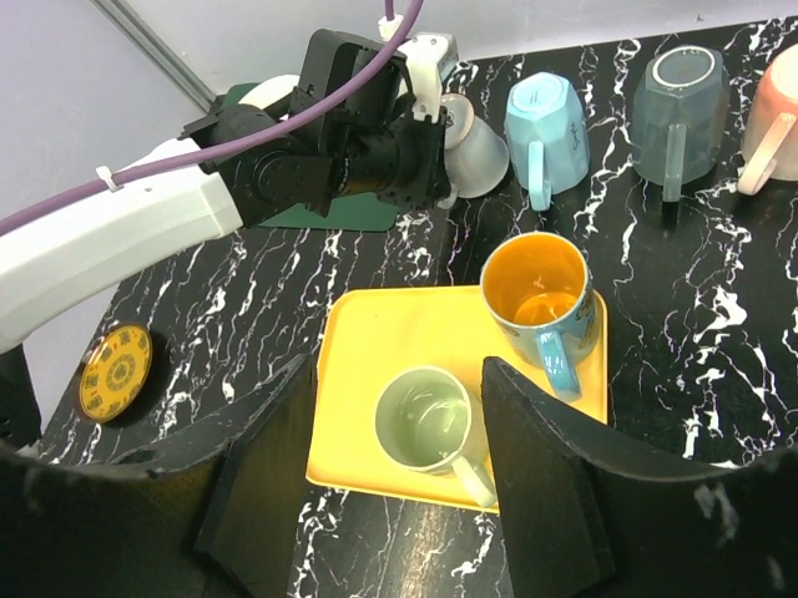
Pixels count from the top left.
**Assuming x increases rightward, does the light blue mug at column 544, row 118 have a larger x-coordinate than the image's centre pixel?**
yes

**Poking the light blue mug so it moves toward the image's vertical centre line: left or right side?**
right

